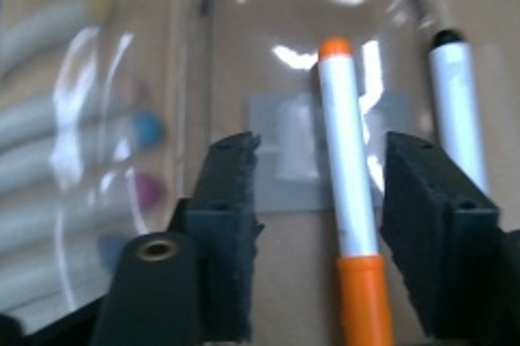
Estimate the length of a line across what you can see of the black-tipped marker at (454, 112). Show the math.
True size ≈ 1.6 cm
Opposite edges: (437, 115), (478, 110)
Apparent size = √((478 − 437)² + (115 − 110)²) = 41 px
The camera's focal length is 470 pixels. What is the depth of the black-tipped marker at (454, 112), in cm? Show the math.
Distance from the camera = focal length × true size / apparent size = 470 × 1.6 / 41 = 18.3 cm
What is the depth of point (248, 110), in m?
0.200
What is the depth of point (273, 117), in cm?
20.0
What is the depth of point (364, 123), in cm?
20.3
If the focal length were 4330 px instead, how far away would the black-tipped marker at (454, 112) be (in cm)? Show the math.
Distance from the camera = focal length × true size / apparent size = 4330 × 1.6 / 41 = 169.0 cm
